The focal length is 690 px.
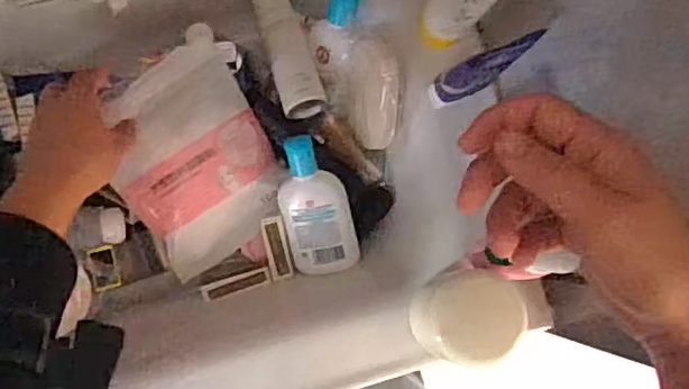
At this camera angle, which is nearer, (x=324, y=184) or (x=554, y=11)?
(x=554, y=11)

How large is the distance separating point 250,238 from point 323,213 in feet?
0.25

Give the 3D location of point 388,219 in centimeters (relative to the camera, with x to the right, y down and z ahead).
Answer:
(4.1, 2.4, 64.6)

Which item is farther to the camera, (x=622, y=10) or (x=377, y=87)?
(x=377, y=87)

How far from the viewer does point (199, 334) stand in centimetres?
63.6

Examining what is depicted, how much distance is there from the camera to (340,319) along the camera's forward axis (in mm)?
620

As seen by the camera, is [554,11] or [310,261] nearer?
[554,11]

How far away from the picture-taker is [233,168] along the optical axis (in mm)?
616

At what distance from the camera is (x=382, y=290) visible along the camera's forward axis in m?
0.61

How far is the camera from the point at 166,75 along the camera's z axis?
609 millimetres

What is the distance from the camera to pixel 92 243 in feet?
2.00

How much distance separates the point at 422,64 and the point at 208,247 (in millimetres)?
250

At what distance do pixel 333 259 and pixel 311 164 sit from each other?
0.293 ft

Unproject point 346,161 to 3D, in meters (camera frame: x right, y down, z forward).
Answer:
(0.002, -0.031, 0.659)

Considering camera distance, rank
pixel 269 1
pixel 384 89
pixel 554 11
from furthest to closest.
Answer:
pixel 269 1 > pixel 384 89 > pixel 554 11

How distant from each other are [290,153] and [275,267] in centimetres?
11.0

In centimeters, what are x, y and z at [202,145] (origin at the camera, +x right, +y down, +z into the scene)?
(-12.6, -4.3, 61.5)

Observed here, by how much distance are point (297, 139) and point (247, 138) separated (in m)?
0.05

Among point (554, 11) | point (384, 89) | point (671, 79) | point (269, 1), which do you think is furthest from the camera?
point (269, 1)

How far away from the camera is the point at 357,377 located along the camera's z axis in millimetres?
594

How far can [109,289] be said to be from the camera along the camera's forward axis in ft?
2.03

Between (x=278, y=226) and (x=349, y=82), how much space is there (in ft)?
0.48

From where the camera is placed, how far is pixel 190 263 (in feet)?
2.05
